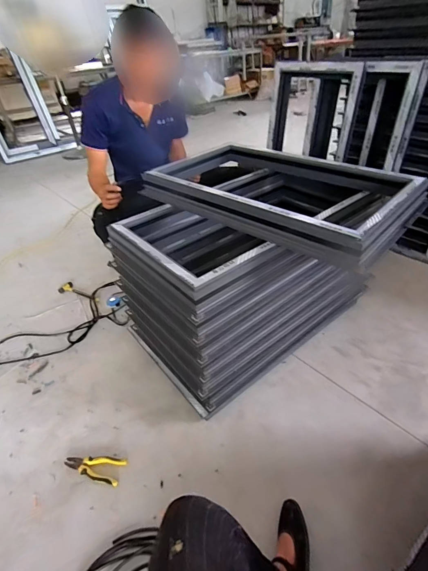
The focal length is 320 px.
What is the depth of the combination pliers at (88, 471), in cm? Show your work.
Edge pixels: (64, 464), (118, 481)
Physical size across the line of sight ≈ 17.5 cm
Apparent size = √((118 - 64)² + (481 - 464)²) = 57 px
Distance = focal length · physical size / apparent size = 320 · 17.5 / 57 = 98.2 cm
